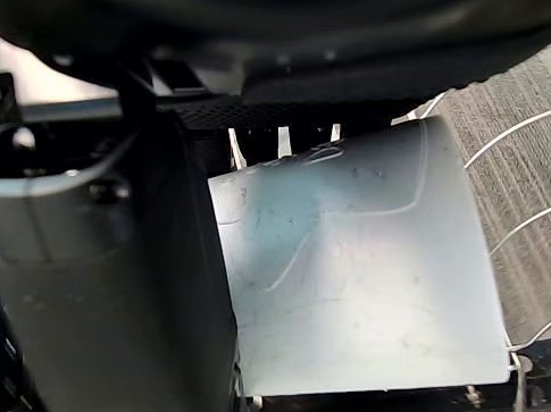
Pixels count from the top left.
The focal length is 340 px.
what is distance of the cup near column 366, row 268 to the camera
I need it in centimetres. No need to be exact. Somewhere near 8 cm.
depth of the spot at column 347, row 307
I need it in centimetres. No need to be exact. Somewhere near 8 cm.
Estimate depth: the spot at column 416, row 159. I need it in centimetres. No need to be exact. It's about 8 cm away.
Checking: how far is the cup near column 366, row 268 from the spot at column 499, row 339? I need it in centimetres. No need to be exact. About 3 cm apart.
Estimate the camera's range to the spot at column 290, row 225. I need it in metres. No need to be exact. Roughly 0.09 m from the viewpoint.
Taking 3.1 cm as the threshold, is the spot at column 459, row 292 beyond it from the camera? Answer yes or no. yes
